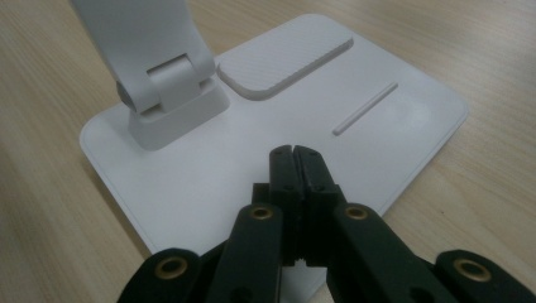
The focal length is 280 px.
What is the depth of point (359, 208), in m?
0.070
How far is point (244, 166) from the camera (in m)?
0.120
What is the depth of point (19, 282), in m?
0.103
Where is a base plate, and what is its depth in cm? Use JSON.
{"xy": [180, 186], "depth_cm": 11.3}
